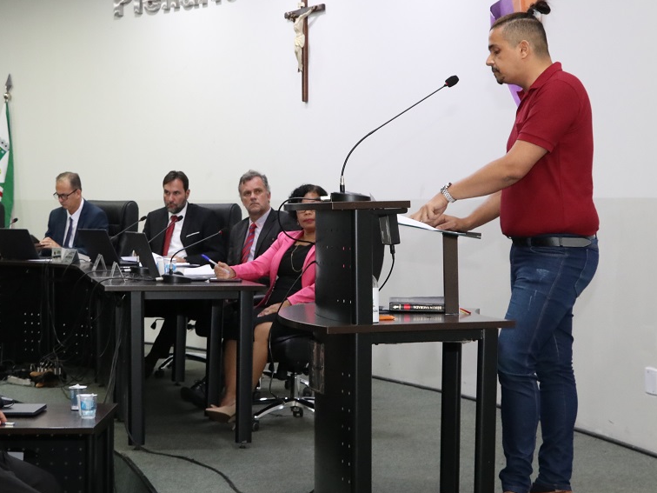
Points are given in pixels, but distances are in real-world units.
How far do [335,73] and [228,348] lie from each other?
2.18m

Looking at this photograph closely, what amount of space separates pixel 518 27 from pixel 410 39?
8.26 feet

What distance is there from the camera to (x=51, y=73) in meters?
7.57

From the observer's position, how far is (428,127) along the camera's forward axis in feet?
16.6

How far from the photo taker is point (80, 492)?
2.56 meters

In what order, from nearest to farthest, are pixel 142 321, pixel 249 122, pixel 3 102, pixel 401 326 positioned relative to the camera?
pixel 401 326, pixel 142 321, pixel 249 122, pixel 3 102

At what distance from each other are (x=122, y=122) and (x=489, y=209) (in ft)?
15.7

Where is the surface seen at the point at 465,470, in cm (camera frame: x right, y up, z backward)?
(50, -82, -334)

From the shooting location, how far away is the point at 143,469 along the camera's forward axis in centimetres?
337

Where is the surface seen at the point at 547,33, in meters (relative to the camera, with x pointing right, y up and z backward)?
(1.05, 1.02, -4.32)

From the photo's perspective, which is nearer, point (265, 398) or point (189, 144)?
point (265, 398)

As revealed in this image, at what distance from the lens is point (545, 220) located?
2.69m

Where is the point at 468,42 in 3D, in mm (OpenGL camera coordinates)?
(746, 1086, -4806)

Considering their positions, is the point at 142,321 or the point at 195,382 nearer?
the point at 142,321

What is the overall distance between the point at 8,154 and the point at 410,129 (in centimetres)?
423

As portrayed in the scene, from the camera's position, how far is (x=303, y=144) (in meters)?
5.90

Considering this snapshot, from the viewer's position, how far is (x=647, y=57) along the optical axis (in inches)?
148

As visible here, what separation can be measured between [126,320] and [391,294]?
7.13 ft

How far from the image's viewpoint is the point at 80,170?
7.41 metres

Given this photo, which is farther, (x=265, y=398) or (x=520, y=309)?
(x=265, y=398)

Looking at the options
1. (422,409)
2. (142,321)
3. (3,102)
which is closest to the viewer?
(142,321)

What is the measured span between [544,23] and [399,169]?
4.20ft

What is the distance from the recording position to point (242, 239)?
5092 millimetres
